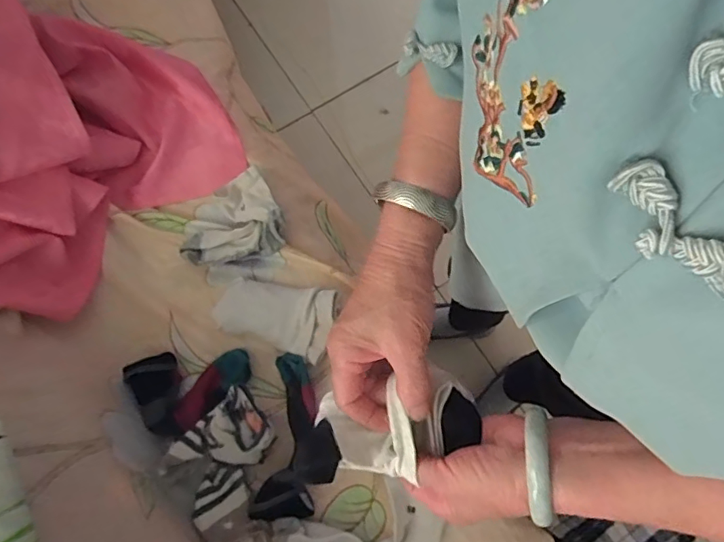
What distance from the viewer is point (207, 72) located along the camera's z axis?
32.65 inches

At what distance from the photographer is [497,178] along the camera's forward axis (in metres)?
0.245

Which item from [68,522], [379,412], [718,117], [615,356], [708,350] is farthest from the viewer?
[68,522]

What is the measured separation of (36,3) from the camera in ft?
2.686

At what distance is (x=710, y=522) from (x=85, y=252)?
0.700 m

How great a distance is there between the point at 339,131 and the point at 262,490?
3.214ft

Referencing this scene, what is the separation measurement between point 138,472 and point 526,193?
550 mm

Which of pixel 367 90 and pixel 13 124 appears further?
pixel 367 90

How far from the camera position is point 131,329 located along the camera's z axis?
68.9cm

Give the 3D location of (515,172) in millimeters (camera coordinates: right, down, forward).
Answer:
(68, -44, 231)

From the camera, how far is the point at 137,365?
0.656 meters

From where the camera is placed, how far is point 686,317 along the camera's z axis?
17.8 centimetres

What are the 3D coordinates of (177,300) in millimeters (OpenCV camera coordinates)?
(-251, 40, 714)

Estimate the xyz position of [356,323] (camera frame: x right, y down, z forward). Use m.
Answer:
(-0.004, 0.035, 0.351)

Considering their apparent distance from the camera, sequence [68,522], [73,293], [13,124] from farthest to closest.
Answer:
[73,293]
[13,124]
[68,522]

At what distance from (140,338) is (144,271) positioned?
94 mm

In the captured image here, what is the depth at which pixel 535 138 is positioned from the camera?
8.28 inches

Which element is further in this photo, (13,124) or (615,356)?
(13,124)

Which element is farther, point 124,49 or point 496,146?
point 124,49

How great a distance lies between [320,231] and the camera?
765mm

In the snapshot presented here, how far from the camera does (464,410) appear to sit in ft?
1.282

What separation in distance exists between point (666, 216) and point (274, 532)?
0.578 m

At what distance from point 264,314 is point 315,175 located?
2.388 ft
